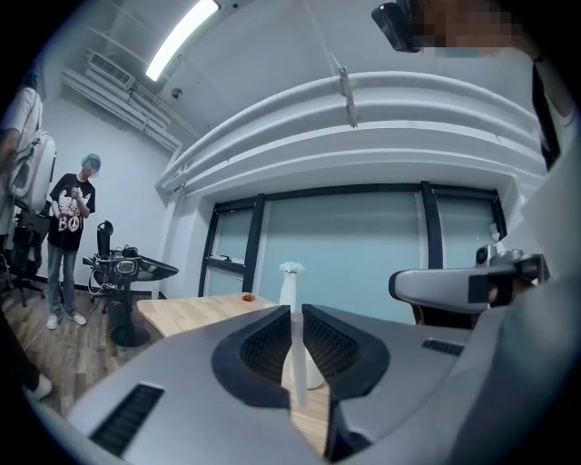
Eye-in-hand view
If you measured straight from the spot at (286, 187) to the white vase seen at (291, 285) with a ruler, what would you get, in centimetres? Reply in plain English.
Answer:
I get 99.9 centimeters.
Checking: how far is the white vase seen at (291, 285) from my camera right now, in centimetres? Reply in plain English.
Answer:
Close to 72.7 centimeters.
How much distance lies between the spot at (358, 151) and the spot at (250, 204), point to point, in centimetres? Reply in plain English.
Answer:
Straight line: 128.2 centimeters.
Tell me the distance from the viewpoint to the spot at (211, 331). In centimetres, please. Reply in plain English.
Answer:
The depth is 6.6 centimeters.
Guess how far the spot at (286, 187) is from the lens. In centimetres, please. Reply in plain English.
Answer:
About 136.5 centimeters.
